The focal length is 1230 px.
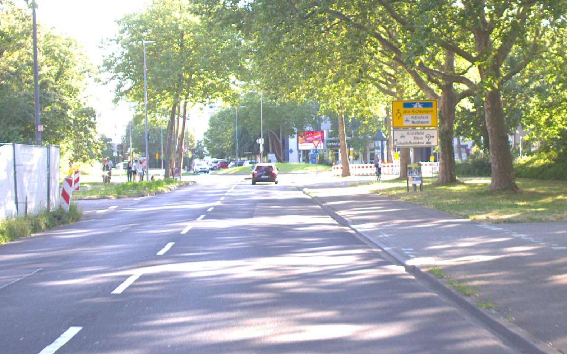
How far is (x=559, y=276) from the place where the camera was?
1684 cm

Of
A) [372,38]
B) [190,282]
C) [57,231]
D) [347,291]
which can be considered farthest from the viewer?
[372,38]

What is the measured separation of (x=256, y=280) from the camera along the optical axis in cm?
1746

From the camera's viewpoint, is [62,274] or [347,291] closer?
[347,291]

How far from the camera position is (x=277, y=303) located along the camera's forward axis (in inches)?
573

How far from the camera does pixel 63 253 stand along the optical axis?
2414cm

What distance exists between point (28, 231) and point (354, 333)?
54.4ft

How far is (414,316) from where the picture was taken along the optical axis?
1329 cm

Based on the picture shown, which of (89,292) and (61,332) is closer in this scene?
(61,332)

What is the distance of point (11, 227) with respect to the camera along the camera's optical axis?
27.0 m

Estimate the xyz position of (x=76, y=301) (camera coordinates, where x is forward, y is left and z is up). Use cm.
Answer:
(1514, 254, -152)

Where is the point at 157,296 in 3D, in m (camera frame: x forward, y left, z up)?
(15.49, 1.58, -1.49)

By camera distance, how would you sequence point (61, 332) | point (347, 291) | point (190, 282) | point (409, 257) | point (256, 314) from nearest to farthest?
1. point (61, 332)
2. point (256, 314)
3. point (347, 291)
4. point (190, 282)
5. point (409, 257)

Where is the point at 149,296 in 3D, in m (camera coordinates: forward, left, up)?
(15.49, 1.68, -1.49)

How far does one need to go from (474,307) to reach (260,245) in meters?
11.1

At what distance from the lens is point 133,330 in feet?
40.6

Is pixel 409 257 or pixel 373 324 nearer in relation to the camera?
pixel 373 324

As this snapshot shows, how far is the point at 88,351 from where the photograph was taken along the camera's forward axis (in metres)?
10.9

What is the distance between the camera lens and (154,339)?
11.6 m

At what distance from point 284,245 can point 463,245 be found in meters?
3.54

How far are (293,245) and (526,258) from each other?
566cm

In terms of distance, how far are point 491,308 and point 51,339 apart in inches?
191

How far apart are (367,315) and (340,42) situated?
134 ft
